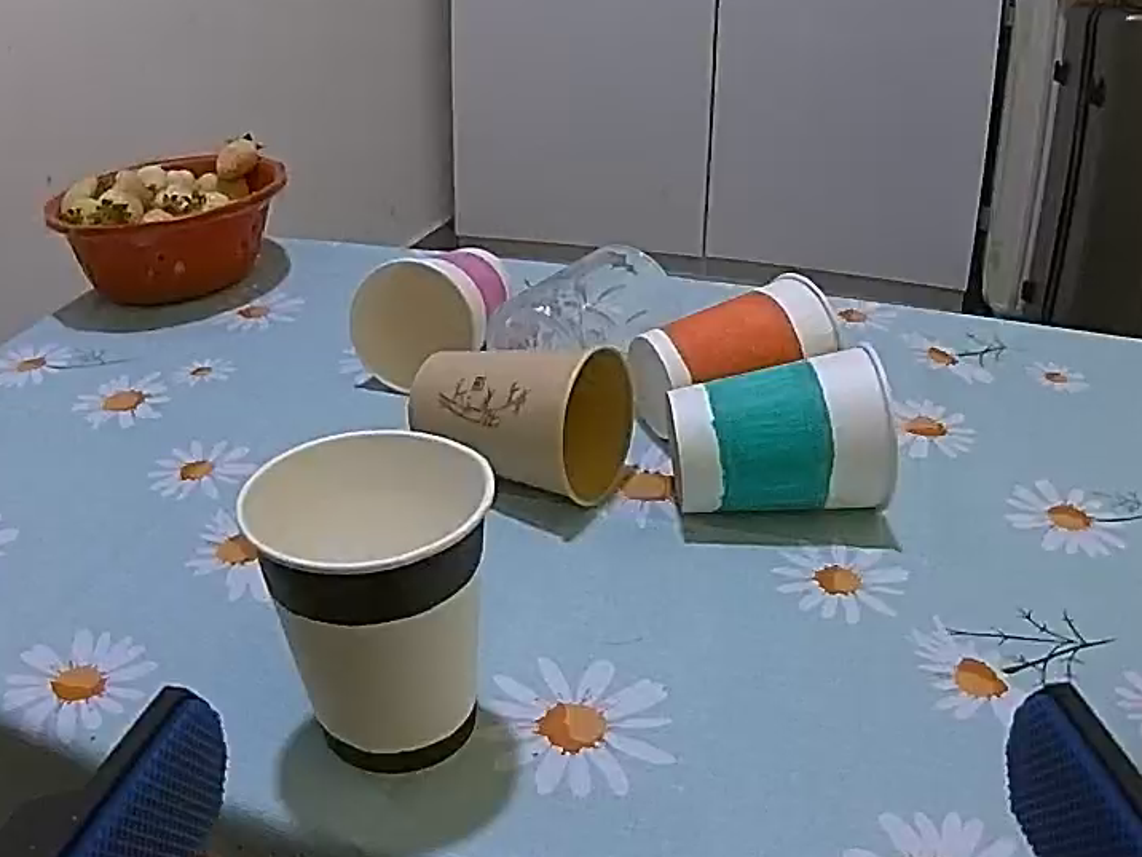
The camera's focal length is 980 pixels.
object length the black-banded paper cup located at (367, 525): 4 inches
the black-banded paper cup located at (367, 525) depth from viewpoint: 12 inches
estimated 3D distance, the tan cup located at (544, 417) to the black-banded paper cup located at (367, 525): 5 inches
